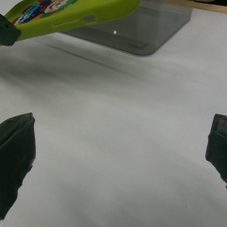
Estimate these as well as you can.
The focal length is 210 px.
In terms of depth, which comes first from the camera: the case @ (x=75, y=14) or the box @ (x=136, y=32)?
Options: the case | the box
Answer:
the case
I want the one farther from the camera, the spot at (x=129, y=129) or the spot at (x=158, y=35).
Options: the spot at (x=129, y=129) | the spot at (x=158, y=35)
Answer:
the spot at (x=158, y=35)
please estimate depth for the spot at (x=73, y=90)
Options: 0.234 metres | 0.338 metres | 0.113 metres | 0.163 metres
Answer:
0.234 metres
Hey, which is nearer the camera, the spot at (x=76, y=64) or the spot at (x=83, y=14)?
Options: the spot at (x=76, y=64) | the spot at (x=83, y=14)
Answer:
the spot at (x=83, y=14)
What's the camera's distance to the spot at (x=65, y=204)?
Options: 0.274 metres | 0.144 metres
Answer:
0.144 metres
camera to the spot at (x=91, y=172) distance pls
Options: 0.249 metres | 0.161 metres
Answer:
0.161 metres
